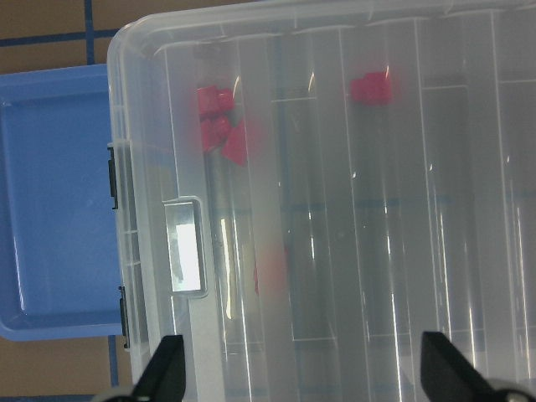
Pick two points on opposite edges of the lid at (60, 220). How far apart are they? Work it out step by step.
Physical span ≈ 33.4 cm
Edge pixels: (60, 69), (60, 337)
Span in the image = 337 - 69 = 268 px
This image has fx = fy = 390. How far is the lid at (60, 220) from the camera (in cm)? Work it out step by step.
Depth = focal length · physical span / span in the image = 390 · 33.4 / 268 = 48.6 cm
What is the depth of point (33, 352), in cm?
51.4
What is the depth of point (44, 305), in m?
0.51
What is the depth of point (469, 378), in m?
0.11
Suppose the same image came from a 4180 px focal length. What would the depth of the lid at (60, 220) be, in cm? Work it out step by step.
Depth = focal length · physical span / span in the image = 4180 · 33.4 / 268 = 520.9 cm
